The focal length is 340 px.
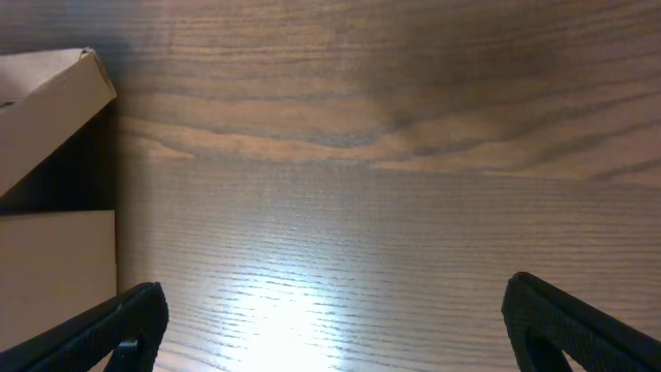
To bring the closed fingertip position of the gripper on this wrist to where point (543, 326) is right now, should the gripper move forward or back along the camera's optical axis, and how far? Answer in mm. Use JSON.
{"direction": "back", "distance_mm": 17}

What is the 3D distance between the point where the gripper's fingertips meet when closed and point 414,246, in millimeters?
152

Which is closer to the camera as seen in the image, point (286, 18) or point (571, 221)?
point (571, 221)

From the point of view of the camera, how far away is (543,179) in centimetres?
21.8

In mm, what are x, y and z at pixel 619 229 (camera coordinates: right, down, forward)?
(184, 29, 210)

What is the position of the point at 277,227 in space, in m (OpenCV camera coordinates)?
(-0.038, 0.033, 0.253)

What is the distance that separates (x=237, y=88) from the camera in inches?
10.17

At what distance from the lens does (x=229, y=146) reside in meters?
0.26

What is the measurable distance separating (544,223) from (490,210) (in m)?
0.04

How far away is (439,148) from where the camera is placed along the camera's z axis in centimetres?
23.0

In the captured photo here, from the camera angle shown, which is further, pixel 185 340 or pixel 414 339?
pixel 185 340

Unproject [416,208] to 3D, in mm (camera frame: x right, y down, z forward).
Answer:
(62, 16, 233)

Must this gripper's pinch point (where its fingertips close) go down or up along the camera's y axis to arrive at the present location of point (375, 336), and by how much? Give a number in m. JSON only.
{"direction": "down", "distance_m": 0.074}

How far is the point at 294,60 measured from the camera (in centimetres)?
25.0

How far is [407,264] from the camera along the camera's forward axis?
0.23 meters

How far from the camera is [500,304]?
22.3 cm

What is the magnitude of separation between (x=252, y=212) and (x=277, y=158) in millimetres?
45

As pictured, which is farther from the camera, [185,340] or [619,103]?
[185,340]

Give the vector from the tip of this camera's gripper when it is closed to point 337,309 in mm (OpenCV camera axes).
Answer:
(7, 56, 150)

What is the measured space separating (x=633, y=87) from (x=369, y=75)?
0.543ft

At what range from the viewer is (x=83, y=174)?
0.29 meters

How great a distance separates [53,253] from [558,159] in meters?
0.34

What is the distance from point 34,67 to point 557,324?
384 millimetres

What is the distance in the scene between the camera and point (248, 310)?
25.8 cm

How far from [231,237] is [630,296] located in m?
0.27
